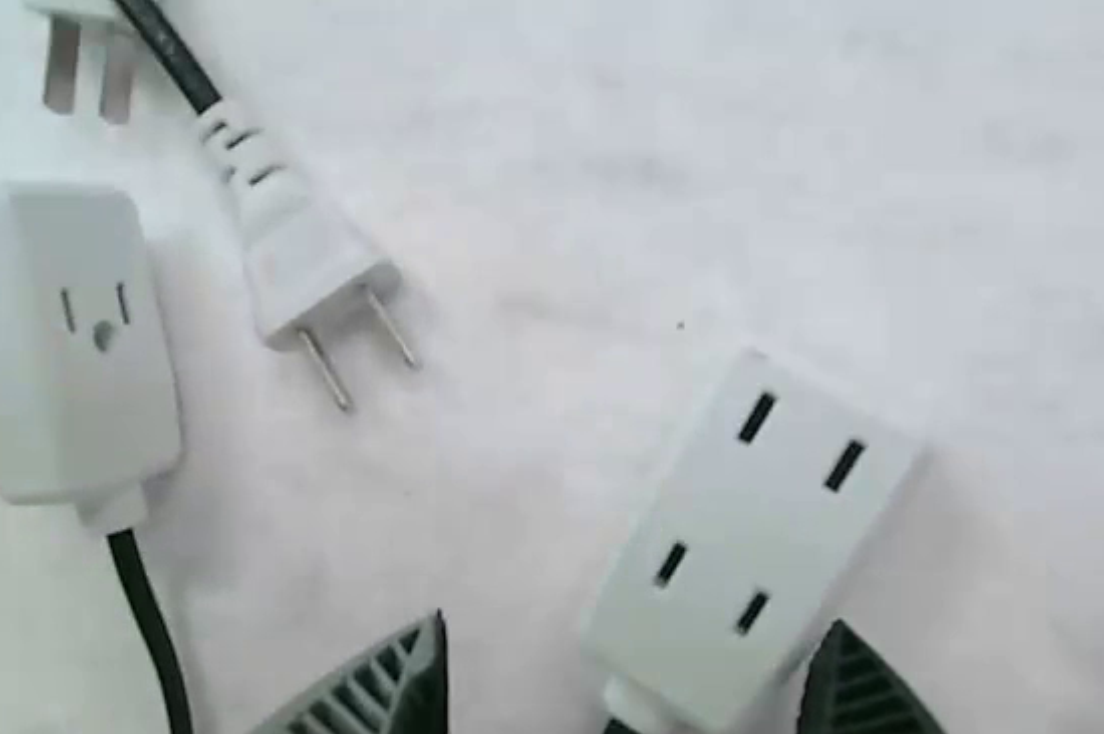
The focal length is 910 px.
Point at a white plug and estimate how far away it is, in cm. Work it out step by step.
Location: (787, 474)
Opposite edges: (641, 733), (832, 396)
Size in the image = sqrt((832 - 641)^2 + (733 - 396)^2) = 387 px
Real size ≈ 5.7 cm
Distance = focal length * real size / size in the image = 910 * 5.7 / 387 = 13.4 cm
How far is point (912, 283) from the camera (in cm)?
12.8
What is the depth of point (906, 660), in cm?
13.4
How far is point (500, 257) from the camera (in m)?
0.144
